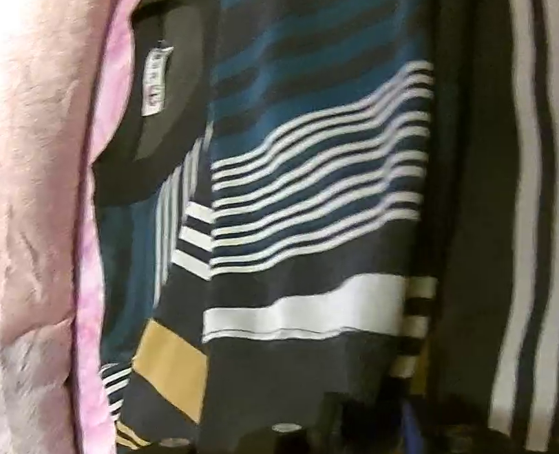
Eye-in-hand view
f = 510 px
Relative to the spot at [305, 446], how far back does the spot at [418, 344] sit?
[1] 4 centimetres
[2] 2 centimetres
[1]
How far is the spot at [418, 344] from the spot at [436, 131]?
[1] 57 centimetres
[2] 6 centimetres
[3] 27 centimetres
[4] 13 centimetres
[2]
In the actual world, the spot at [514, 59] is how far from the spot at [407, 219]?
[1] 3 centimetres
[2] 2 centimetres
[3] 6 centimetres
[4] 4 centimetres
[3]
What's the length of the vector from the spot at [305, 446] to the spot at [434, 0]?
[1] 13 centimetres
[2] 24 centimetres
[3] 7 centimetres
[1]
